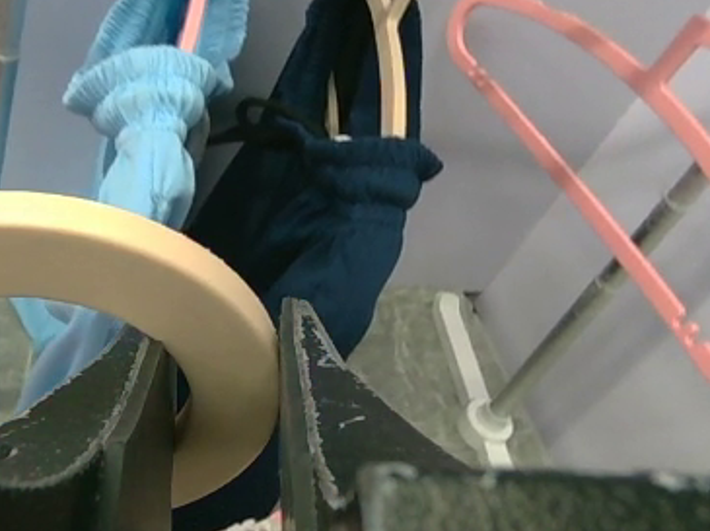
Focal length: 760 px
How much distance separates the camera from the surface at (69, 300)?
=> 10.9 cm
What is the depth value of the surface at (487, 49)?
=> 75.1 cm
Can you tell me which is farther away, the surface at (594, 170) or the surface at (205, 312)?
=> the surface at (594, 170)
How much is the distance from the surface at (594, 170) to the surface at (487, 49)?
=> 24.8 cm
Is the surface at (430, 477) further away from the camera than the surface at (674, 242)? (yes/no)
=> no
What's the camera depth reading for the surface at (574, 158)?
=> 91.9 cm
